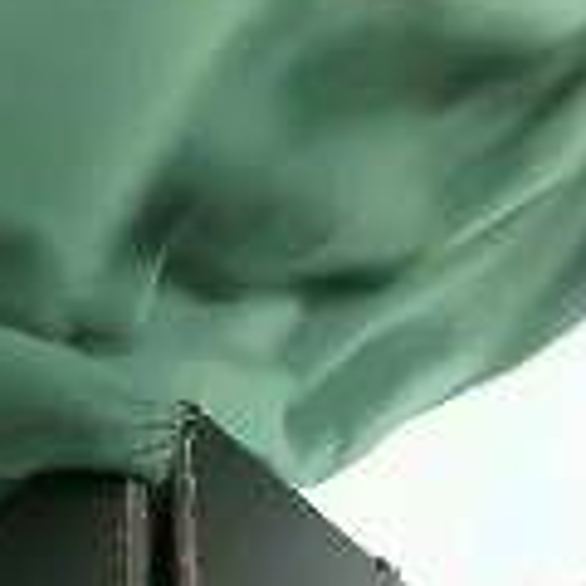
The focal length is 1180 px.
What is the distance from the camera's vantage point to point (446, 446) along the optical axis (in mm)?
531

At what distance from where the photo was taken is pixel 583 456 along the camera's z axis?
690 millimetres

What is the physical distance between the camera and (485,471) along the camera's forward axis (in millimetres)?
574

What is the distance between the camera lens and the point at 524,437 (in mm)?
610

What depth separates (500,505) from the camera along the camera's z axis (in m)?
0.597

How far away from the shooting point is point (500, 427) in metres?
0.581
